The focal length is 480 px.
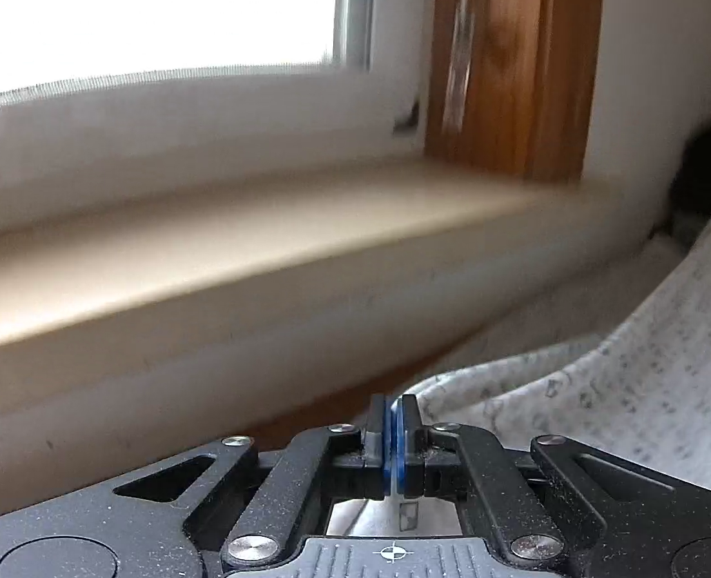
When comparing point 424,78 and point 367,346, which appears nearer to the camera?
point 367,346

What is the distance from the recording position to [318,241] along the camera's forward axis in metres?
0.213

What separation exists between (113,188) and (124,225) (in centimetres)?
4.5

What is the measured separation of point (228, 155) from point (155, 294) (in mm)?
157

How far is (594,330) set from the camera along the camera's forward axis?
34.7 centimetres

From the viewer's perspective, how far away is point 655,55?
15.24 inches

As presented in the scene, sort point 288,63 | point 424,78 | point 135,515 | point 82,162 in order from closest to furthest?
1. point 135,515
2. point 82,162
3. point 288,63
4. point 424,78

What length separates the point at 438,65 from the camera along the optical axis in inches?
13.63

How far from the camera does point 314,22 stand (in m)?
0.316

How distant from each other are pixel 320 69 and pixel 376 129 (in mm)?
68

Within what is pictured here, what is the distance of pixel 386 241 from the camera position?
0.722ft

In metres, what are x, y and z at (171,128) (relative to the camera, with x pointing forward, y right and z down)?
(0.265, -0.113, -0.096)

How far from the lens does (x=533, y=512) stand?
6.4 centimetres

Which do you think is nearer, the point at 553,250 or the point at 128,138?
the point at 128,138

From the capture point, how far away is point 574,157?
0.336m

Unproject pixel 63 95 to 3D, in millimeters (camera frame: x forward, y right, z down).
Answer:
(215, -164, -106)

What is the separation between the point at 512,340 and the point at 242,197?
0.687 feet

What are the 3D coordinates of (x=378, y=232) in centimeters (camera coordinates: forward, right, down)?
(22.5, 1.0, -2.6)

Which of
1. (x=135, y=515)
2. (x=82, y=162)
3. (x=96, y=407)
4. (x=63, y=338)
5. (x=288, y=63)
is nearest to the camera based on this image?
(x=135, y=515)

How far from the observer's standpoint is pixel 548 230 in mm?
302

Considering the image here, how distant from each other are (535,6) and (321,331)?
25.7cm

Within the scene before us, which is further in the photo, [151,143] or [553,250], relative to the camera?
[553,250]

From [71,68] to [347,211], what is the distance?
0.630ft
